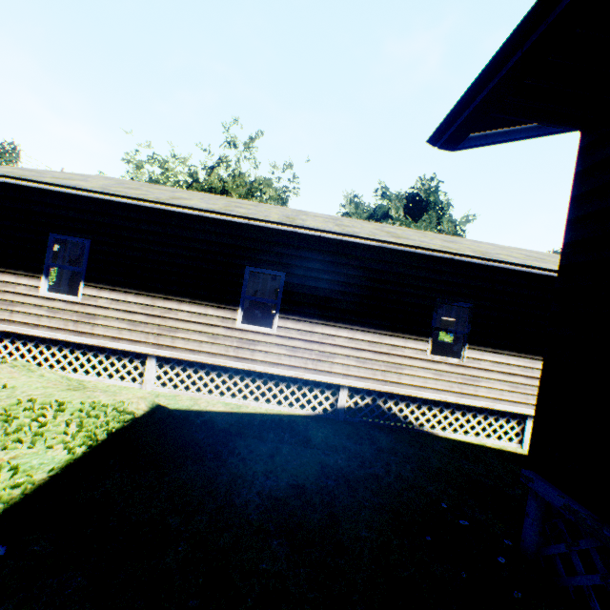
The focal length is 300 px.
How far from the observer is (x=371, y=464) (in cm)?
421

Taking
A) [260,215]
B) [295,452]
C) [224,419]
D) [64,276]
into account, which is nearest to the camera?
[295,452]

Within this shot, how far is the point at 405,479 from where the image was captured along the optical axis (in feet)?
13.0

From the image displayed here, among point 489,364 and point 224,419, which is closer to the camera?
point 224,419

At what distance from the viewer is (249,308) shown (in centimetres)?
1781

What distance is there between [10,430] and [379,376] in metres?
6.96

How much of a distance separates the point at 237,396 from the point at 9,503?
5593 mm

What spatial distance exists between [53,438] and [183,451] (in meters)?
1.46

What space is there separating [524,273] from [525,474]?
18.1ft

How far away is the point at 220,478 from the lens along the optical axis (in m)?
3.33

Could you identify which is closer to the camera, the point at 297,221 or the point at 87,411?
the point at 87,411

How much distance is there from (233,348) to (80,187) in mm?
4888

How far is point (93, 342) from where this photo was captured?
7.66m

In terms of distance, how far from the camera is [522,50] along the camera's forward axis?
2.20 metres

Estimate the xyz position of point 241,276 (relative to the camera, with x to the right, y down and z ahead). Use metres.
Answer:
(-1.63, -0.72, 7.85)

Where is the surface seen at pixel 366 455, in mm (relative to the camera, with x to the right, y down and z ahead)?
(1252, 3057, 6211)

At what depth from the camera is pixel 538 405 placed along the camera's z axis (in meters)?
3.04

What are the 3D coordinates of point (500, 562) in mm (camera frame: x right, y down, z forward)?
(1785, 2349, 2779)

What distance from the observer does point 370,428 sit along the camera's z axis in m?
7.72

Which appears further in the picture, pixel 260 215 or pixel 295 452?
pixel 260 215

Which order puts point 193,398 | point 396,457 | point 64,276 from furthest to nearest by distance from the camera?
point 64,276 > point 193,398 > point 396,457

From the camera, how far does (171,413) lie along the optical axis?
4.07 metres

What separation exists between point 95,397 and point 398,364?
6569mm
